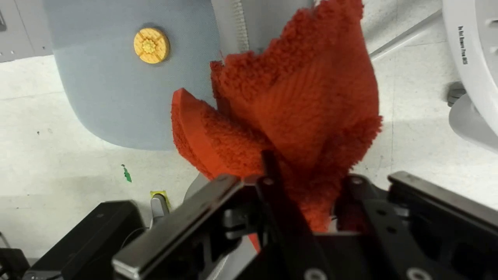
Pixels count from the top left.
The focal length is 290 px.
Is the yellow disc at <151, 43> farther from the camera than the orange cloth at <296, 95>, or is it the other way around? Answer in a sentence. The farther one is the yellow disc.
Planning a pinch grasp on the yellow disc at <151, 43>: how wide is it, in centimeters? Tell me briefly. 7.7 cm wide.
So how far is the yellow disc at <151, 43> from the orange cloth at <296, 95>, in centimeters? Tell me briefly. Approximately 54.9 cm.
